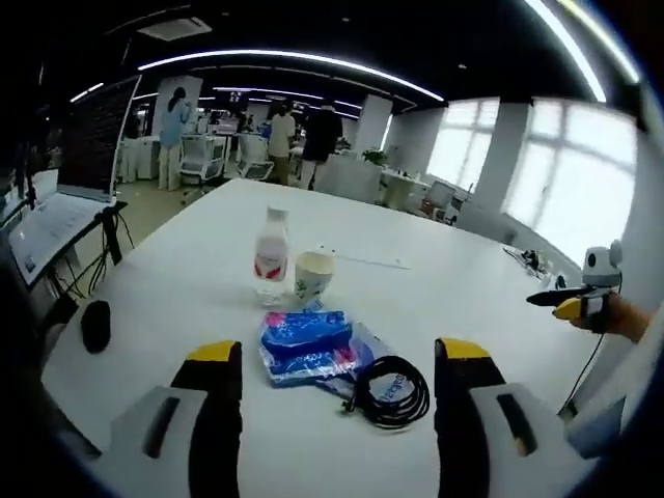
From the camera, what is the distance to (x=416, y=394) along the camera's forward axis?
23.7 cm

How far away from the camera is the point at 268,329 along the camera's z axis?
0.919 ft

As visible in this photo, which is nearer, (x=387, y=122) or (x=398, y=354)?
(x=398, y=354)

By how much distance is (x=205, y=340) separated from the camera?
0.26m

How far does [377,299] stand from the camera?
18.11 inches

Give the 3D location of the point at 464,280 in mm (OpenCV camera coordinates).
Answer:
(417, 111, 637)

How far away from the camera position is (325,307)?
0.40 m

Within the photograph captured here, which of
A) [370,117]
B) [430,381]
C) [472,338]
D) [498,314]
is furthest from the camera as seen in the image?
[370,117]

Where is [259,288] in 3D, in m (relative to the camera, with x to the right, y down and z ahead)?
(-0.136, 0.072, 0.357)

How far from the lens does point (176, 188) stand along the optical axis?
2619 millimetres

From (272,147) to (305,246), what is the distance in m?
2.56

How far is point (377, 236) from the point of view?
77.8cm

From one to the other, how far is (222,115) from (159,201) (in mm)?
1703

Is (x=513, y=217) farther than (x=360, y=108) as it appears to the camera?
No

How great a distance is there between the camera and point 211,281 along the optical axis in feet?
1.22

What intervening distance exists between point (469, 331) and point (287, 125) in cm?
290.1

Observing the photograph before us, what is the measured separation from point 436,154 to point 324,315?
15.135 feet
